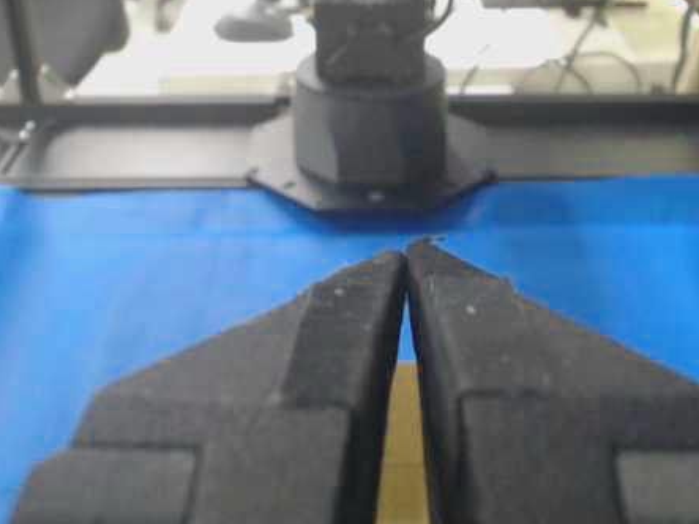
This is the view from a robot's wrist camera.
How distant is the surface at (204,209) from the surface at (537,253)? Answer in a sentence.
I get 8.9 in.
Tell me the distance from the viewpoint to the surface at (19,51). Answer in a sentence.
I'd say 32.0 in.
How far apart, point to point, are the surface at (19,51) and the surface at (246,286)? Tell me briefly.
Approximately 13.6 in.
Is the surface at (166,382) more in the foreground than the surface at (246,286)?
yes
Which is the closer of the two, the surface at (204,209) or the surface at (306,346)? Answer in a sentence.
It looks like the surface at (306,346) is nearer.
Tell me the distance from the camera to the surface at (537,253). Tell me briefly.
Somewhere near 23.2 in.
Find the depth of the surface at (538,191). Answer in a sentence.
I'd estimate 25.8 in.
